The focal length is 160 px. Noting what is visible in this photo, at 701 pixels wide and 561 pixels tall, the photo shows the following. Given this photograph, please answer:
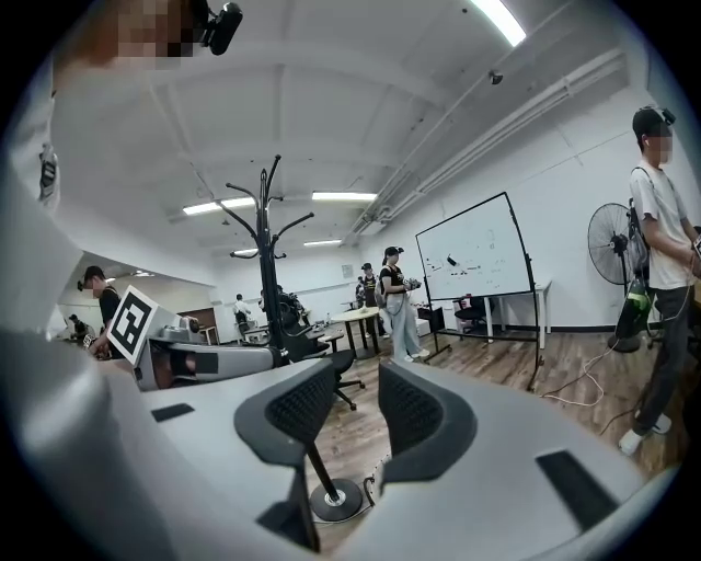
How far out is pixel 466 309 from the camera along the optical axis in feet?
8.411

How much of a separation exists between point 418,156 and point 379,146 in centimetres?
83.0

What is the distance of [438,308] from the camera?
3130 mm

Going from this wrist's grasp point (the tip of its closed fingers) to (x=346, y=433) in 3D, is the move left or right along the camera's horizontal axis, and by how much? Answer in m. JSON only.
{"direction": "left", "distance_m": 0.078}

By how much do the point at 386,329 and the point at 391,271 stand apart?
0.813 metres

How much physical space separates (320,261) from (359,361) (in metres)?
4.079

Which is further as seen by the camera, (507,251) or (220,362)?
(507,251)

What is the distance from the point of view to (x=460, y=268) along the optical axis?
1.653 meters

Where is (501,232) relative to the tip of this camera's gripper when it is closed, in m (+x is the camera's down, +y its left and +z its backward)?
(-0.489, -1.328, -1.103)

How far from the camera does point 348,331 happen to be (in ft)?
9.116

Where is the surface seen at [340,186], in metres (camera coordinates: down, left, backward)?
(-2.192, 0.394, -3.580)

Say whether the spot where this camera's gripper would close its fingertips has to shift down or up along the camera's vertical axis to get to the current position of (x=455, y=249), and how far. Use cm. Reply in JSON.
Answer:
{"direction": "up", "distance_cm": 39.9}

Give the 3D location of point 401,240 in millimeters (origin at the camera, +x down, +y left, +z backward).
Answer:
(-1081, -1209, -4359)

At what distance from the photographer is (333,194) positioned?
269.3 centimetres

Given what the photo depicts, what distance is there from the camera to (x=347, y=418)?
1280 millimetres

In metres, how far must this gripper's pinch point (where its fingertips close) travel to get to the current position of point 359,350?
3.161

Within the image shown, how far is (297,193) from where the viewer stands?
344.0cm

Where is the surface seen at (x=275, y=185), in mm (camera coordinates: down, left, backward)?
(-1986, 1709, -3006)

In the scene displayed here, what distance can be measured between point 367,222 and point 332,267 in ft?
7.307

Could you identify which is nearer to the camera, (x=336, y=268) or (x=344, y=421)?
(x=344, y=421)

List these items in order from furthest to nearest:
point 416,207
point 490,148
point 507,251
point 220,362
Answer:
point 416,207 → point 490,148 → point 507,251 → point 220,362

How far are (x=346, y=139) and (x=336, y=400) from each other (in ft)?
12.661

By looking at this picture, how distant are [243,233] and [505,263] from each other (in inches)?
225.08

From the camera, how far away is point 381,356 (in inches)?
100.72

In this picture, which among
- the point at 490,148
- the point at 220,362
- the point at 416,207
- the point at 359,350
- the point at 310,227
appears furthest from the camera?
the point at 310,227

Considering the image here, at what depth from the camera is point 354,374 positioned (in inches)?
83.60

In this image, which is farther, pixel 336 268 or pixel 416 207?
pixel 336 268
